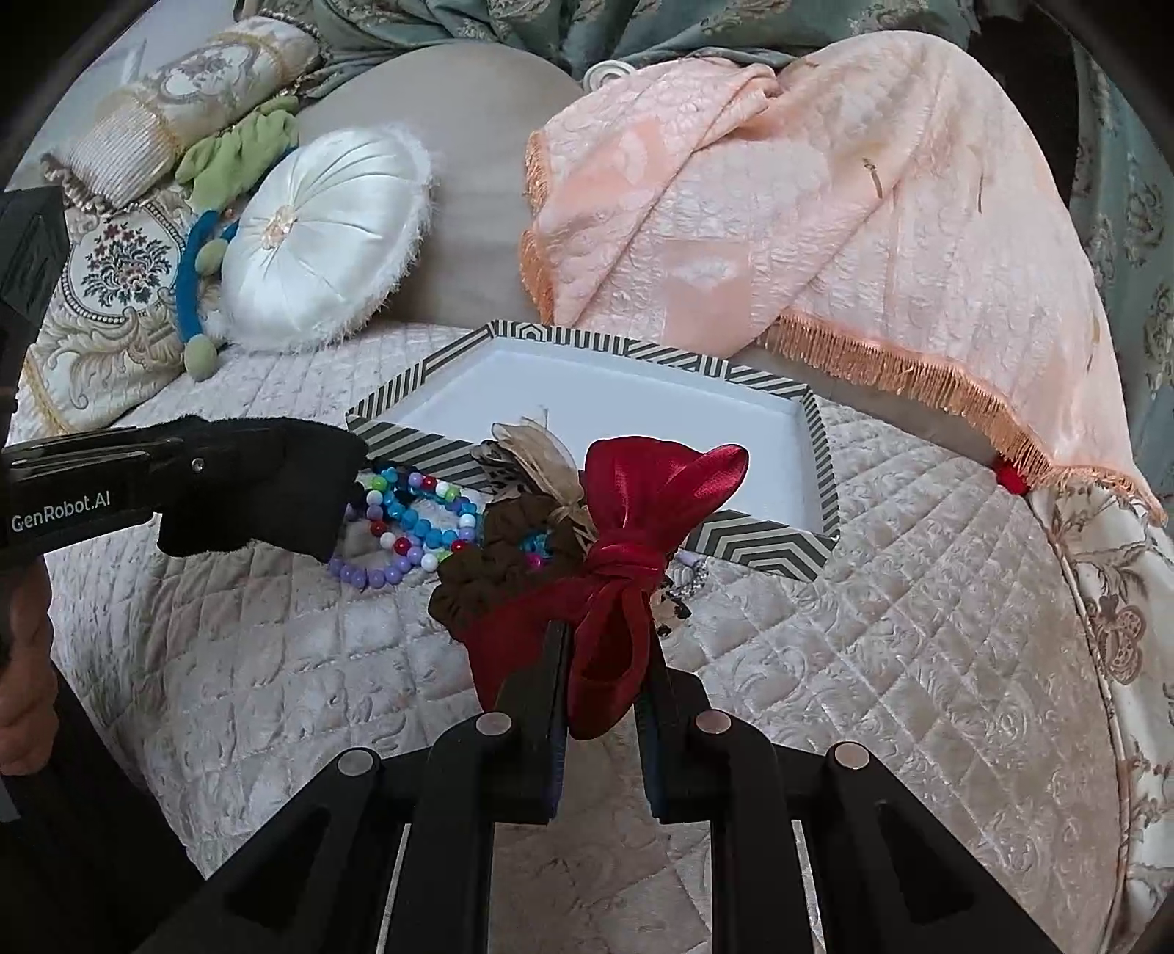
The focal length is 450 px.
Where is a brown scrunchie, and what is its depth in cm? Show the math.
Position in the image: (478, 577)
Edge pixels: (436, 587), (568, 520)
Span in the image = √((568 - 436)² + (587 - 520)²) = 148 px
True span ≈ 7.0 cm
Distance = focal length · true span / span in the image = 450 · 7.0 / 148 = 21.3 cm
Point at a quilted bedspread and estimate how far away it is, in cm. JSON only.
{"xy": [935, 643], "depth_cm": 20.8}
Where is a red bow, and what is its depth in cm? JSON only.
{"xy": [646, 488], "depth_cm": 13.5}
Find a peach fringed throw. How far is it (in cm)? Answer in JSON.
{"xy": [862, 210], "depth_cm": 32.5}
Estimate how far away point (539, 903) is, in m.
0.11
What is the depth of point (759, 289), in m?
0.40
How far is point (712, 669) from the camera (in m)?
0.20
